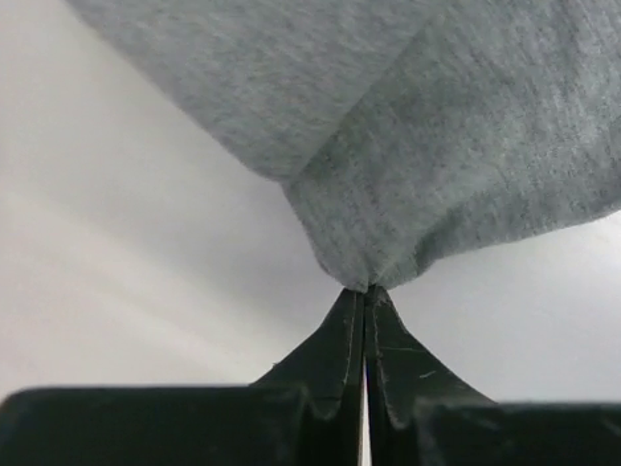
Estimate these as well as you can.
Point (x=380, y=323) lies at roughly 11.0 centimeters from the camera.
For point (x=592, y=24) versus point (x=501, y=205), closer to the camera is point (x=592, y=24).
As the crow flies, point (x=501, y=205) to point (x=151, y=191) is 11.4 centimeters.
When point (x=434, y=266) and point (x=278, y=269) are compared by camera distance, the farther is point (x=278, y=269).
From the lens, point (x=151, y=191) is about 17.9 centimeters away.
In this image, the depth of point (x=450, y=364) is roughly 16.8 centimeters.
